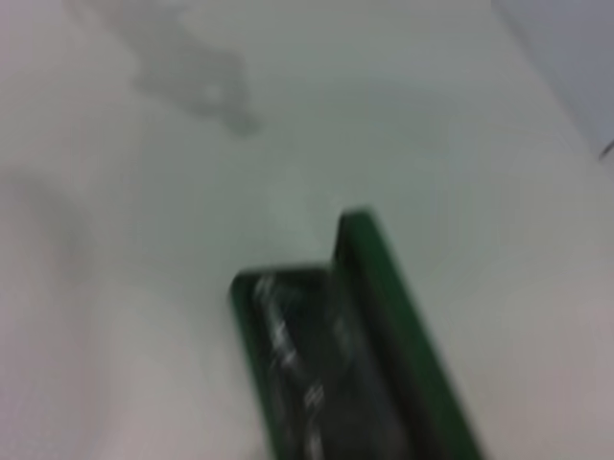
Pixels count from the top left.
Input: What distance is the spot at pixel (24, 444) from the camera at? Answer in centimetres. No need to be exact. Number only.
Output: 27
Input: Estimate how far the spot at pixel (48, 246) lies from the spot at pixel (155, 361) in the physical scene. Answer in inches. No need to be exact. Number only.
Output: 3
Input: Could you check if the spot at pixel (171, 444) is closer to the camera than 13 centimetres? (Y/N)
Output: N
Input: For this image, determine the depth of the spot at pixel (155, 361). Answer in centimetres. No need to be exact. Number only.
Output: 30
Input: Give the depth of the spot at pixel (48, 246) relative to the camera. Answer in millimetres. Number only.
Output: 318
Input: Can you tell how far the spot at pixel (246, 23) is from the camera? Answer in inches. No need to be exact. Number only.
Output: 18
